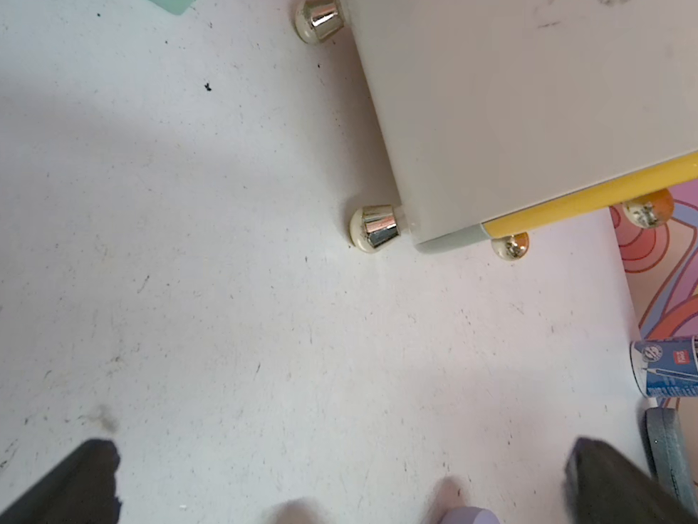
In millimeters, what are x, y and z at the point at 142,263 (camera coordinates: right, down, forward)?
(-81, -1, 188)

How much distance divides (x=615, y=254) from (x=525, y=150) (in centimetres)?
61.6

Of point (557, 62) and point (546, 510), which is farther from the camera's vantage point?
point (546, 510)

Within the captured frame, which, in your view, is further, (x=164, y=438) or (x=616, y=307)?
(x=616, y=307)

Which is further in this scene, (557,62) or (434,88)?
(434,88)

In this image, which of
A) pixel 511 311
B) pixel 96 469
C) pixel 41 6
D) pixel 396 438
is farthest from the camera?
pixel 511 311

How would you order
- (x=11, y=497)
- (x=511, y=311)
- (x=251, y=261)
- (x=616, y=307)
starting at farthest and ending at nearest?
1. (x=616, y=307)
2. (x=511, y=311)
3. (x=251, y=261)
4. (x=11, y=497)

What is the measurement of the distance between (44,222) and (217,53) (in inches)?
4.60

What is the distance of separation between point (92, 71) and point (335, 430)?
0.187 m

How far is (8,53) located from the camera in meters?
0.163

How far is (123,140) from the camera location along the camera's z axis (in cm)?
19.0

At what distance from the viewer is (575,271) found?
1.823ft

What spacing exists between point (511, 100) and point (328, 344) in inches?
5.61

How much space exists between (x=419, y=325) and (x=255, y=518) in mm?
148

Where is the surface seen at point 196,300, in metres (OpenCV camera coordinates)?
(-0.063, 0.014, 0.202)

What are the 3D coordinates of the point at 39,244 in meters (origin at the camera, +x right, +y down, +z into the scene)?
(-0.106, -0.007, 0.163)

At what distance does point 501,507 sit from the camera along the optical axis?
342mm

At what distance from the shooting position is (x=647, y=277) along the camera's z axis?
763 mm

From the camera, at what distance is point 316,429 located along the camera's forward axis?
9.35 inches

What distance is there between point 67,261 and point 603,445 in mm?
167

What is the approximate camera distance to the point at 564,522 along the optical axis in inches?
15.91

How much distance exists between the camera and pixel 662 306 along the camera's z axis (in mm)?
746

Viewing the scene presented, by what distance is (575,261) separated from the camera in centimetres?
56.4
